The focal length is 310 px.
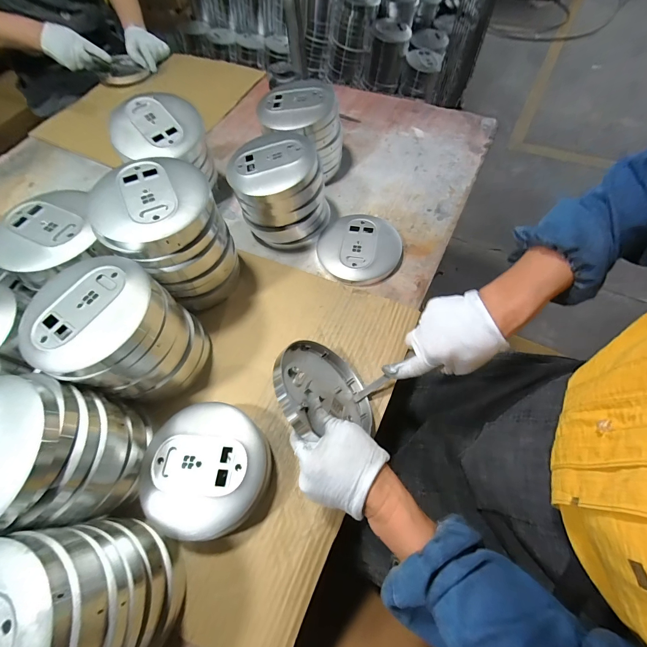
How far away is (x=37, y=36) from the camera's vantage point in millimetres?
732

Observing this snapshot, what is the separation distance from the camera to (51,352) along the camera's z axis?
0.973ft

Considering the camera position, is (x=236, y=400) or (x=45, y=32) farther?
(x=45, y=32)

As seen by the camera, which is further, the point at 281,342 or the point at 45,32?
the point at 45,32

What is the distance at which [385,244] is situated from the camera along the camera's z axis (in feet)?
1.68

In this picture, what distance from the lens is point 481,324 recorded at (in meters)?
0.31

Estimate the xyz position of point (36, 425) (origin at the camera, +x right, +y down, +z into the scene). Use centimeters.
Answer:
(-25.4, 9.0, 27.6)

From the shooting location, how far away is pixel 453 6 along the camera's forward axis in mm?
1181

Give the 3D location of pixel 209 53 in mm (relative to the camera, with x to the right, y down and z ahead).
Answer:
(-469, -1115, 1286)

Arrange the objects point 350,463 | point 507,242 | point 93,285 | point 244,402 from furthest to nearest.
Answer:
point 507,242
point 244,402
point 93,285
point 350,463

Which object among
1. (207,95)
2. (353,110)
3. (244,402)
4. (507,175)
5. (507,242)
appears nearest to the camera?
(244,402)

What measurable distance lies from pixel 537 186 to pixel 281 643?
1776 mm

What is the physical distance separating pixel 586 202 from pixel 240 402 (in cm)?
44.5

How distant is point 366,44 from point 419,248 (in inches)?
38.38

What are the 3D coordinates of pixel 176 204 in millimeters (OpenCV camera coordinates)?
(-165, -134, 351)

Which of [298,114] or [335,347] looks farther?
[298,114]

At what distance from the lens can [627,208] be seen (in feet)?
0.92

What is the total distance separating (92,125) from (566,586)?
3.696 feet

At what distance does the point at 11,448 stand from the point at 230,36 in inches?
61.06

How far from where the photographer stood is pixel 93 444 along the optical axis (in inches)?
12.51

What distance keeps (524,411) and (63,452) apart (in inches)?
19.30

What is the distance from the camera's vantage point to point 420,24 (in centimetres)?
109.0

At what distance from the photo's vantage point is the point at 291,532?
13.70 inches
